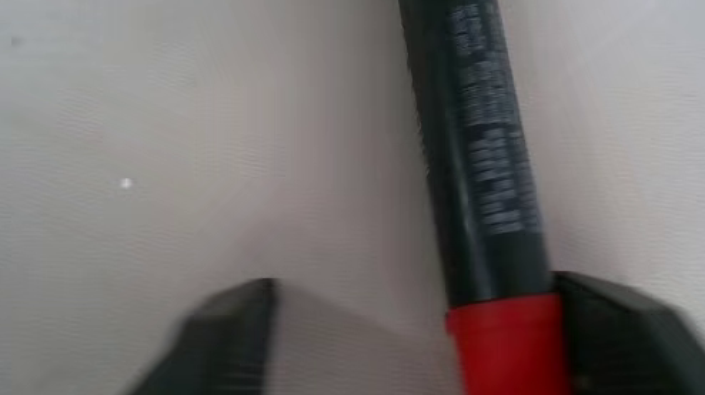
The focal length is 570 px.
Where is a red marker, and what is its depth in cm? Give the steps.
Location: (488, 211)
Endpoints: (433, 215), (537, 198)
Size in pixels = sqrt((537 - 433)^2 + (215 - 198)^2) = 105 px
Real size ≈ 1.7 cm
Distance = focal length * real size / size in pixels = 570 * 1.7 / 105 = 9.2 cm
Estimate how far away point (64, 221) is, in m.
0.098
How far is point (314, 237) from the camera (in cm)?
10.1
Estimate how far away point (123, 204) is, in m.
0.100
